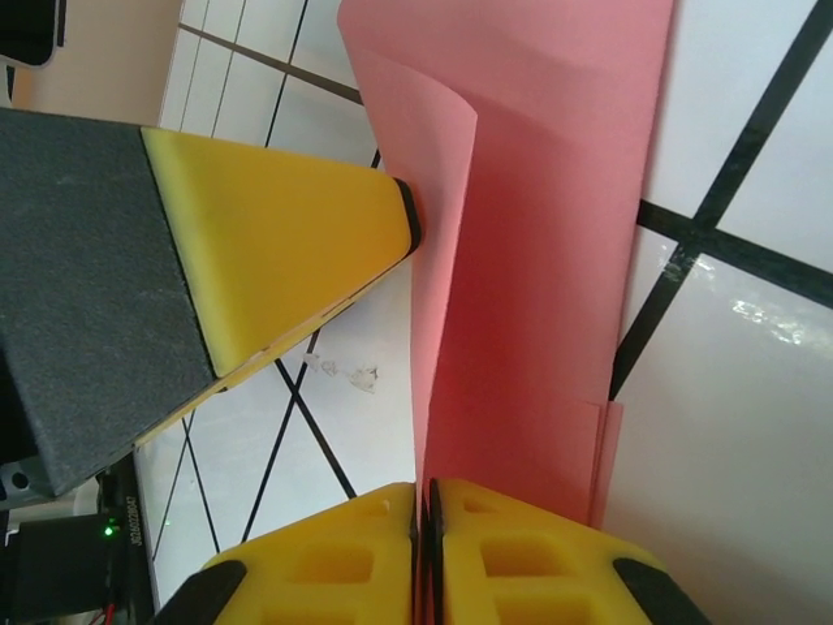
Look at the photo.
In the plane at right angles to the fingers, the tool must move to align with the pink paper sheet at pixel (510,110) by 0.02 m right and 0.06 m up.
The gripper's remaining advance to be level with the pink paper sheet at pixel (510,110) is 0.05 m.
